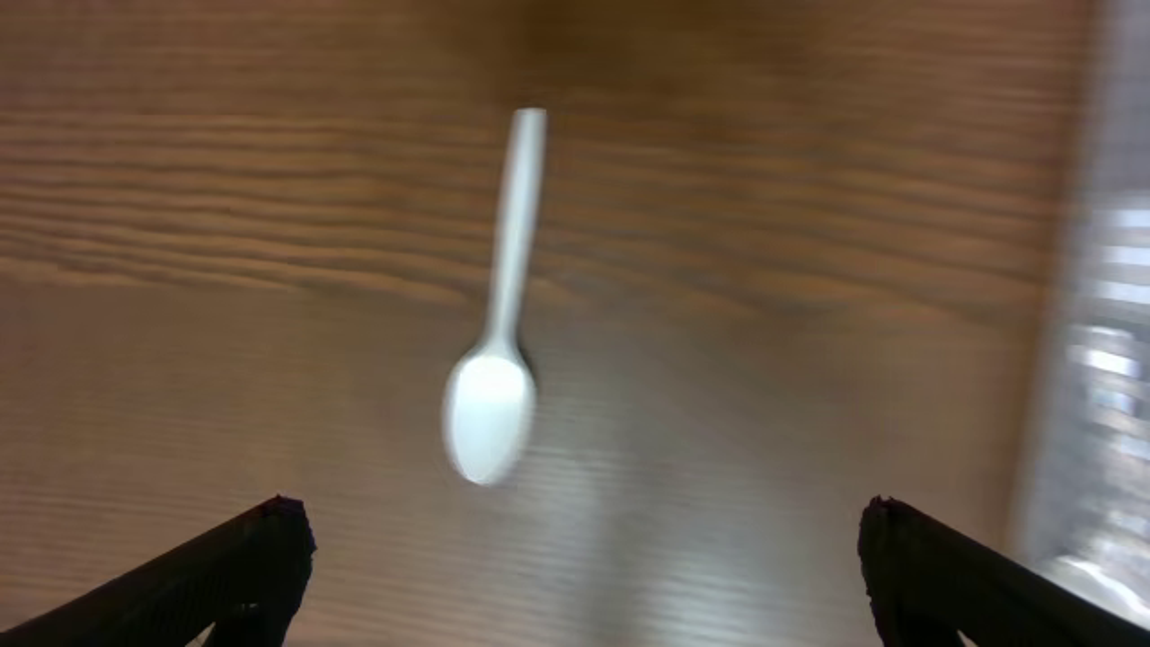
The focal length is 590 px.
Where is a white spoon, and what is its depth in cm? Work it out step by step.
Pixel: (489, 398)
Endpoints: (473, 480), (546, 119)
Size in the image = √((546 - 473)² + (480 - 119)²) = 368 px
Physical size ≈ 16.7 cm
Depth = focal length · physical size / size in the image = 590 · 16.7 / 368 = 26.8 cm
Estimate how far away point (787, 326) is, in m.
0.264
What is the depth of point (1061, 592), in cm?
6.2
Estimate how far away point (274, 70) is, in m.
0.263
